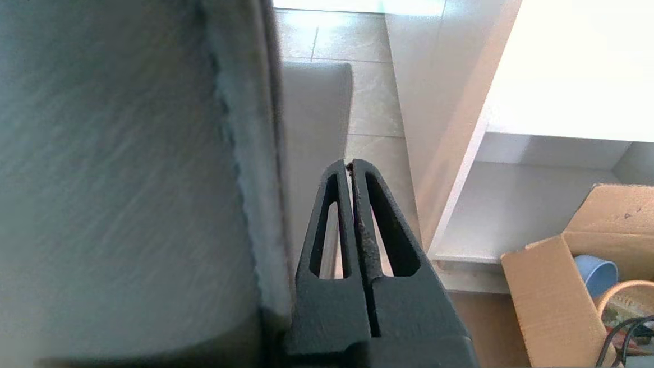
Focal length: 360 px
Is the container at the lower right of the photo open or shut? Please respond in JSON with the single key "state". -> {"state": "open"}
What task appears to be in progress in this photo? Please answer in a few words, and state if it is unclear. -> Unclear; the gripper appears to hold nothing.
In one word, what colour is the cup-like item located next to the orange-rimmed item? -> Blue
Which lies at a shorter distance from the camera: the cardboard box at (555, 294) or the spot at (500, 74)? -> The spot at (500, 74).
